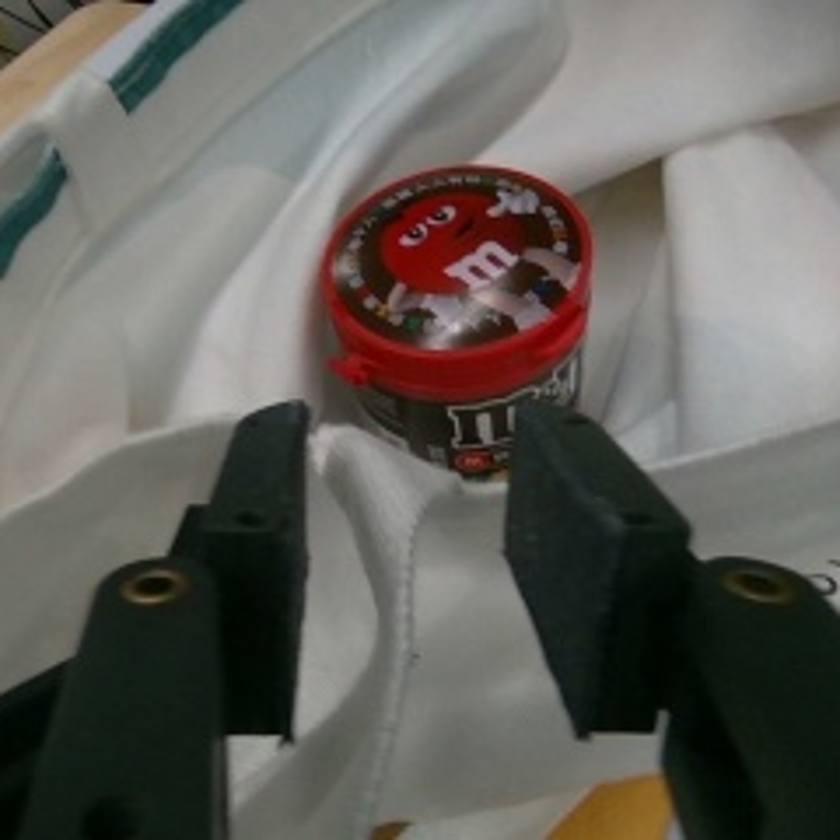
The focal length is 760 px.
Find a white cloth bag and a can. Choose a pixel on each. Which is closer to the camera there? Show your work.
White cloth bag: pixel (806, 148), depth: about 24.5 cm
Can: pixel (456, 274), depth: about 17.3 cm
Comparison: 17.3 < 24.5
Answer: can
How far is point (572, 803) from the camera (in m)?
0.17
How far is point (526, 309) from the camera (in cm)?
16.6
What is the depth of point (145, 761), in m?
0.05
